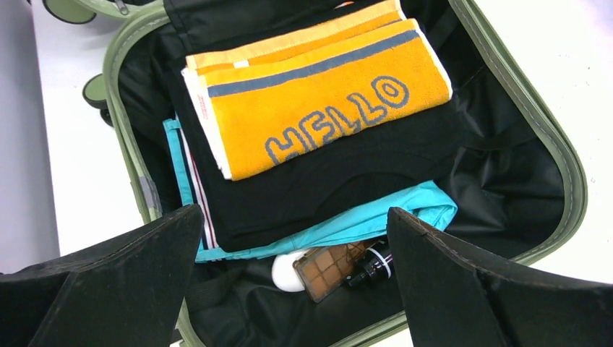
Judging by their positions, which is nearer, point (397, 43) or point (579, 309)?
point (579, 309)

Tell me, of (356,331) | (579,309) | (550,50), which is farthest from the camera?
(550,50)

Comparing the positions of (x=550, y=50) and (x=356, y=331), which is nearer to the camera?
(x=356, y=331)

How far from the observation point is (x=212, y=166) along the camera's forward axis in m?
0.30

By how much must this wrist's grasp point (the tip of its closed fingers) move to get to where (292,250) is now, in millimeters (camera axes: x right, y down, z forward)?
(-8, 60, 182)

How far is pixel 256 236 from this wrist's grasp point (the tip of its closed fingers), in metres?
0.15

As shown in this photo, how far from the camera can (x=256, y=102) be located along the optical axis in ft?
1.04

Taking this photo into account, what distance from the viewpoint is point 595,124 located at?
452 millimetres

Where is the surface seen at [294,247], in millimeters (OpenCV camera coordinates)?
(-11, 73, 328)

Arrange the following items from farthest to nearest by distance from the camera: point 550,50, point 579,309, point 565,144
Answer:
point 550,50, point 565,144, point 579,309

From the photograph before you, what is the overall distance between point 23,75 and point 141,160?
0.30 metres

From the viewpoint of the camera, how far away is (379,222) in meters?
0.33

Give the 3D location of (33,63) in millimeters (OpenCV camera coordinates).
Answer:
(-398, -167, 454)

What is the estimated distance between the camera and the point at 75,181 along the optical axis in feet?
1.31

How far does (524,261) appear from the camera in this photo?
0.916 ft

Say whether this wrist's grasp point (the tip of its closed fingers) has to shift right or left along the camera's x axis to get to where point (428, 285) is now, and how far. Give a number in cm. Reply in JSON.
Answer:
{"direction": "right", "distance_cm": 4.5}

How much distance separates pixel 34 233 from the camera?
38.0cm

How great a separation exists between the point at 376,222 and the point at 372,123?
0.339 ft

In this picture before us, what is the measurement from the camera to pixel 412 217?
4.88 inches

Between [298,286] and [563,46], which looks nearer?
[298,286]

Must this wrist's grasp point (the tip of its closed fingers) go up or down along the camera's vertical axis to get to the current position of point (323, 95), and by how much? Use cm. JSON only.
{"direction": "up", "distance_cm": 10.2}

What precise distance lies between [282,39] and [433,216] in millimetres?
250

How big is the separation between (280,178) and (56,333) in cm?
23.5

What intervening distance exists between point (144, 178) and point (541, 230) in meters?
0.40

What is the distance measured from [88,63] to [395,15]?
16.69 inches

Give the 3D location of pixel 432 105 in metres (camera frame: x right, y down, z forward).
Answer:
(0.136, -0.077, 0.331)

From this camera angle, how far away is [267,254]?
0.33m
